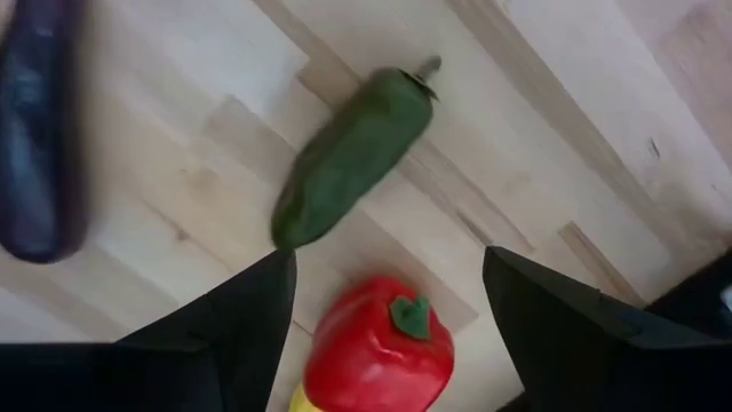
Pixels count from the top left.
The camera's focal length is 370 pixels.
Seen from the camera, of the spot at column 191, row 98 and the spot at column 249, row 307 the further one is the spot at column 191, row 98.
From the lens, the red pepper located at column 378, row 350 is about 18.8 centimeters away.
The red pepper located at column 378, row 350 lies at a distance from the green cucumber located at column 349, row 153 of about 10.1 centimeters.
The camera's distance to the green cucumber located at column 349, row 153 comes out to 19.1 centimeters.
The photo places the spot at column 674, row 127 at a depth of 21.4 centimeters.
Measured point to point, the spot at column 191, row 98 and the spot at column 707, row 63 are 28.5 centimeters apart.
